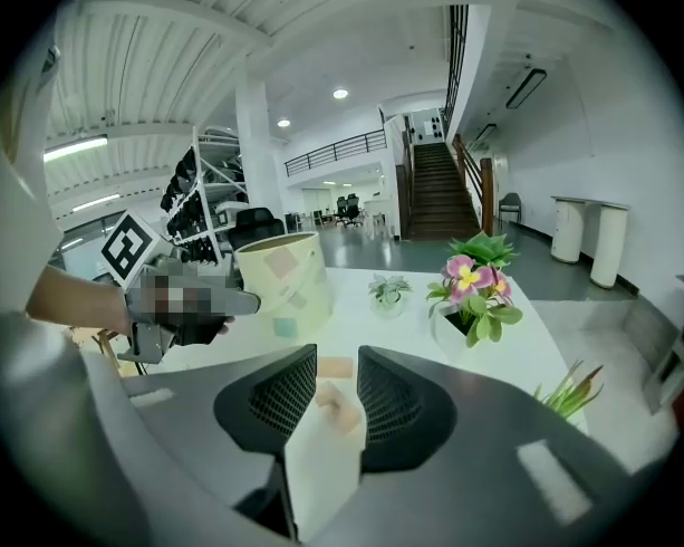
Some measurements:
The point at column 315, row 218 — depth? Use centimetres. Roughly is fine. The depth is 553 cm.
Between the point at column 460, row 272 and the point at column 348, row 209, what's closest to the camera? Should be the point at column 460, row 272.
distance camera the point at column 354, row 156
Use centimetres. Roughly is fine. Roughly 505 cm from the viewpoint.
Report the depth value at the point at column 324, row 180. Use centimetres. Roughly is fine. About 559 cm from the camera.
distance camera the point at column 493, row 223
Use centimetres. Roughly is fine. Close to 196 cm.
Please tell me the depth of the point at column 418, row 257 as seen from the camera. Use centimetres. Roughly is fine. That's 204 cm.
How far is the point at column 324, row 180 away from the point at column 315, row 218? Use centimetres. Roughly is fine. About 152 cm.
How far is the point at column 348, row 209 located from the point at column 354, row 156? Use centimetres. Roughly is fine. About 202 cm.
